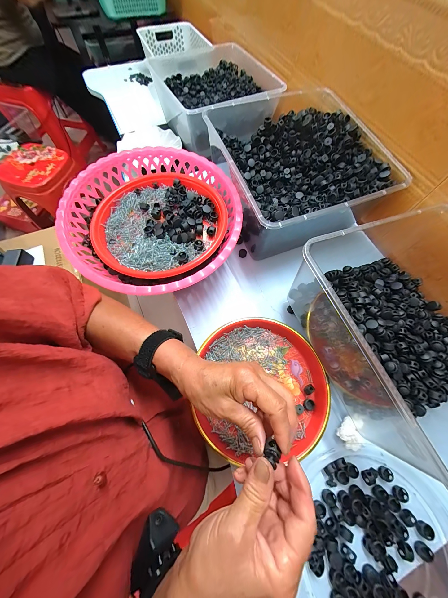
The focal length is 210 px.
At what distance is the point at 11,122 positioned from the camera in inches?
41.46

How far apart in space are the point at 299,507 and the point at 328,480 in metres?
0.188

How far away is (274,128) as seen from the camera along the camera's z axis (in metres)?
0.459

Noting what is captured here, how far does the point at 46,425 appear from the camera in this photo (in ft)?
0.527

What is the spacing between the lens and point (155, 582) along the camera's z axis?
0.631 ft

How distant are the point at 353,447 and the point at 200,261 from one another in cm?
37.4

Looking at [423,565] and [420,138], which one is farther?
[420,138]

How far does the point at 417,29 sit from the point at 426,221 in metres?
0.280

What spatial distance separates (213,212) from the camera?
0.393 m

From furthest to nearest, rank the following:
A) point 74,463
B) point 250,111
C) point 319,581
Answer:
point 250,111
point 319,581
point 74,463

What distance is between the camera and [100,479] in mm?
201

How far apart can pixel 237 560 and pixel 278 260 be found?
430 mm

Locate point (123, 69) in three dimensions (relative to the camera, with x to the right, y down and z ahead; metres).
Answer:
(-0.407, -0.928, 0.838)

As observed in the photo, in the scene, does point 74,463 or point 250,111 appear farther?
point 250,111

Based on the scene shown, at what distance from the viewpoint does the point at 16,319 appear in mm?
173

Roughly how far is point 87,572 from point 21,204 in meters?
1.440

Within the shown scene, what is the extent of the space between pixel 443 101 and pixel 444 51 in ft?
0.194

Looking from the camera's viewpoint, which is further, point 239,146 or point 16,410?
point 239,146

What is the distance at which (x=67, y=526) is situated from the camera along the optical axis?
0.561 ft

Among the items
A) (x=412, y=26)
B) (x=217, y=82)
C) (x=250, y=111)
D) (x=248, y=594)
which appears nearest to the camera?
(x=248, y=594)

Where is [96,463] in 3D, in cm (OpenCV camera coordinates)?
(-12.6, 16.2, 20.4)

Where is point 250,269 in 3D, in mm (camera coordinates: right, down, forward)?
(59, -64, 454)

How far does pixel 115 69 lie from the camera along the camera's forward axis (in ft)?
2.754
